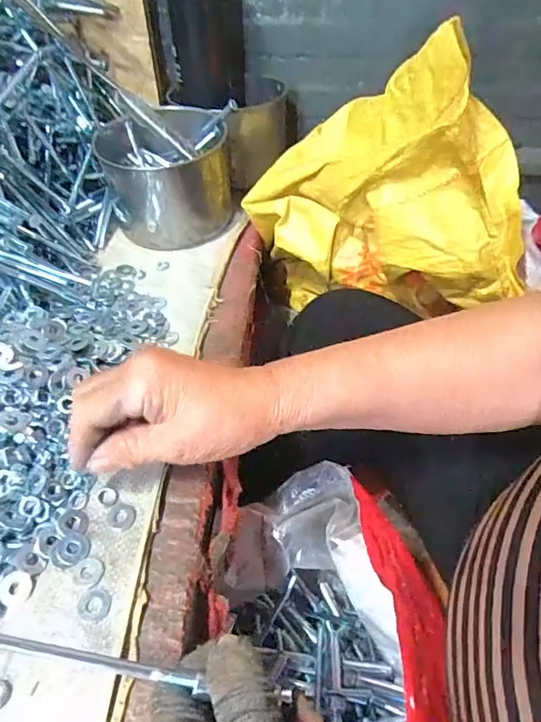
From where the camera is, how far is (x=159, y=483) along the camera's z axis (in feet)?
1.085

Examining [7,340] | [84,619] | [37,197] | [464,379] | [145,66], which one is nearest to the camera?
[84,619]

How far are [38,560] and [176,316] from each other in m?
0.232

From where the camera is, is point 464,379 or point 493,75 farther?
point 493,75

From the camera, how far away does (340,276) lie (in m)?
0.535

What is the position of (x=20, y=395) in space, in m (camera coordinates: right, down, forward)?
(-0.177, 0.025, 0.344)

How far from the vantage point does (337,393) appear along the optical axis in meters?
0.306

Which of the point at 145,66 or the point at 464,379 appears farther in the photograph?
the point at 145,66

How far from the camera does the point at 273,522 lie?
1.373 ft

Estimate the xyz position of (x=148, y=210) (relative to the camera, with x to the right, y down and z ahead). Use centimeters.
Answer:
(-12.5, -15.3, 50.5)

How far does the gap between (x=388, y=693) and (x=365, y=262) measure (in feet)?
1.311

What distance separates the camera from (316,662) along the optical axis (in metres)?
0.423

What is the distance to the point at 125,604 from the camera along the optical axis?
281 millimetres

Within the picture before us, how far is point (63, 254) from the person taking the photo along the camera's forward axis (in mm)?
479

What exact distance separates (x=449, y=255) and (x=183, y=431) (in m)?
0.279

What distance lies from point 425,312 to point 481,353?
24.3cm

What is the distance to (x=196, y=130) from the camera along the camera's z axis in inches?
21.23

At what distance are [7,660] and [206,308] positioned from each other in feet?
0.978

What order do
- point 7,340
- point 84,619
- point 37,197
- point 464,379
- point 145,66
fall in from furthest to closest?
point 145,66 > point 37,197 > point 7,340 > point 464,379 > point 84,619

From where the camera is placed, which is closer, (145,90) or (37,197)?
(37,197)

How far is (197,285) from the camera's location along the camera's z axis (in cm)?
48.0

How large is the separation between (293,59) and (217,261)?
10.84 inches

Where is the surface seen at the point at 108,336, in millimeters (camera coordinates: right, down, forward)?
(-139, -21, 420)
